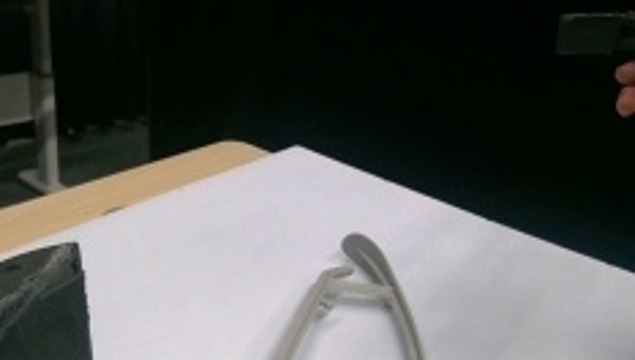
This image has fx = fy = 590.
Query: Which of the surface at (25, 64) and the surface at (284, 159) is at the front, depth-wise?
Result: The surface at (284, 159)
Query: Which of the surface at (186, 279) and the surface at (502, 137) is at the front, depth-wise?
Result: The surface at (186, 279)
Query: Which of the surface at (459, 88) and the surface at (99, 145) is at the front, depth-wise?
Result: The surface at (459, 88)
Query: Quick one: depth of the surface at (28, 140), in inches? Round it.
Result: About 90 in
Query: What is the true 3D distance from the surface at (28, 140) to the surface at (99, 145), in inches? Round it.
Result: About 10 in
Query: Measure the surface at (502, 137) to the surface at (284, 159), straight line. Give it in inches. Round it.
Result: About 18 in
Query: Length of the straight line joining the surface at (25, 64) and the surface at (186, 279), in inches? Round it.
Result: About 75 in
